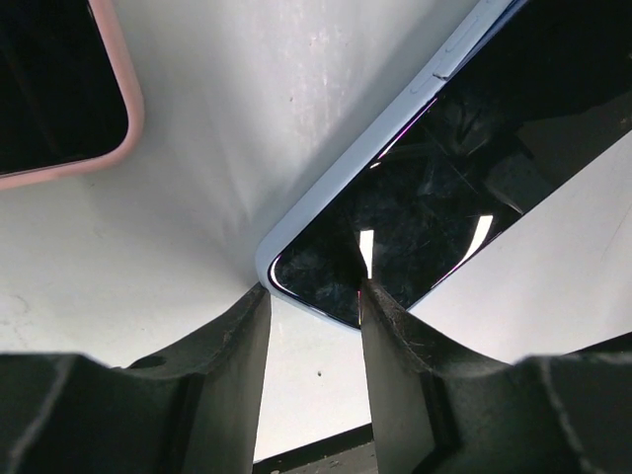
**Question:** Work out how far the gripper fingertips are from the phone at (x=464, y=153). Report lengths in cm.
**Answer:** Something like 7.2 centimeters.

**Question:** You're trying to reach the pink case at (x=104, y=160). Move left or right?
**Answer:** My answer: left.

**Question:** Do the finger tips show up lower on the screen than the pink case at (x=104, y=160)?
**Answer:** Yes.

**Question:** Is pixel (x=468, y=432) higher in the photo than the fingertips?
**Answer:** No.

